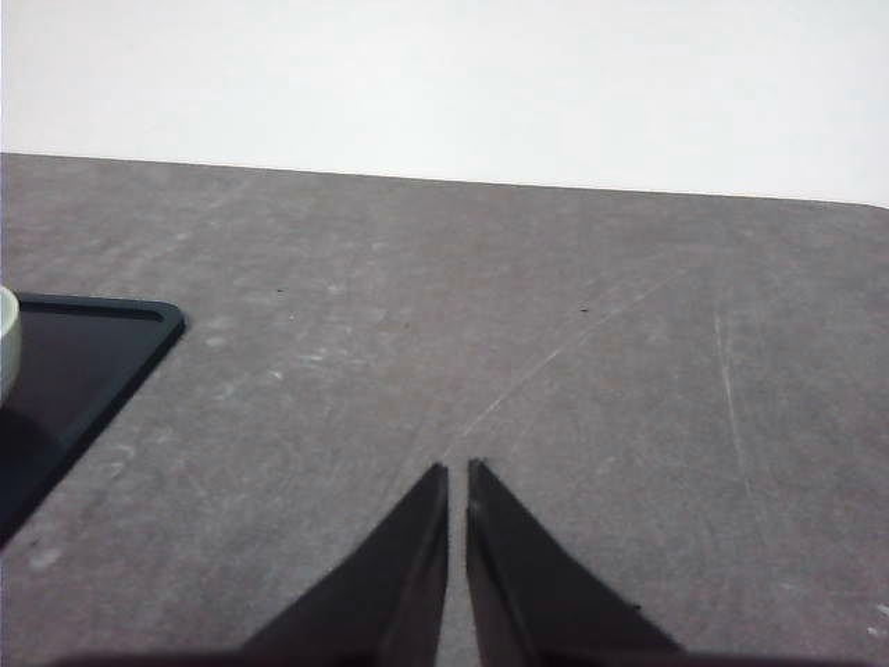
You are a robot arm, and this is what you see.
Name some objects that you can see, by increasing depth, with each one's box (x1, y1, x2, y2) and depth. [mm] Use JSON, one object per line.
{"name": "white bowl", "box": [0, 286, 21, 406], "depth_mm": 292}
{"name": "black tray", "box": [0, 293, 185, 549], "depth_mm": 373}

